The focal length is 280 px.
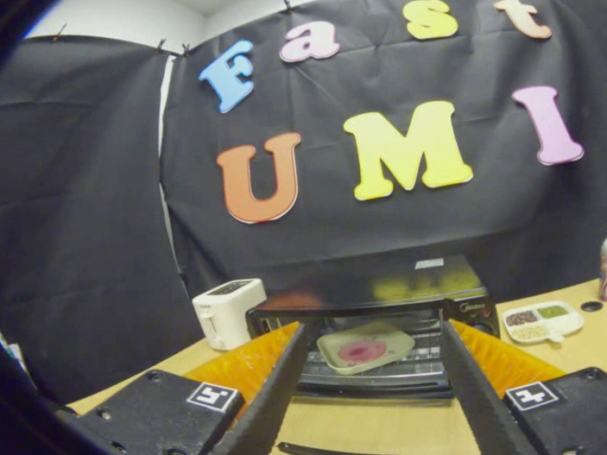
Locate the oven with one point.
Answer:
(368, 317)

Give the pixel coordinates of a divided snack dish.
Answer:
(542, 320)

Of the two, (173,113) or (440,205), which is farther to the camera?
(173,113)

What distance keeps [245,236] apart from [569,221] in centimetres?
105.7

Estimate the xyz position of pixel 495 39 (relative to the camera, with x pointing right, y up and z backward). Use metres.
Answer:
(0.608, 0.760, -0.575)

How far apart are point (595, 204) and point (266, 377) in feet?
3.196

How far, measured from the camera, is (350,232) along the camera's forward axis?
82.2 cm

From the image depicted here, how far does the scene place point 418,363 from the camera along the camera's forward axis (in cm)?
36.8

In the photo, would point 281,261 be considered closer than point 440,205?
No

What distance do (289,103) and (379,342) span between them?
0.850 metres

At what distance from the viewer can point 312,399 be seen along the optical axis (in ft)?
1.198

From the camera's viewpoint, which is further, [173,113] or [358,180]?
[173,113]

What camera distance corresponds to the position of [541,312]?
1.324 ft

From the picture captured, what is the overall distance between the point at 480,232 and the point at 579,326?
0.433 m

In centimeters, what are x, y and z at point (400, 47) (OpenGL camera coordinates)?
(28.8, 71.0, -72.9)

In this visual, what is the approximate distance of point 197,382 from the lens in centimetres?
8.1

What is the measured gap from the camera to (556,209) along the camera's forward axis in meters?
0.559

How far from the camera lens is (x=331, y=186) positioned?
0.838 metres

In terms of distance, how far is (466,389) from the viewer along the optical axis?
0.080 m
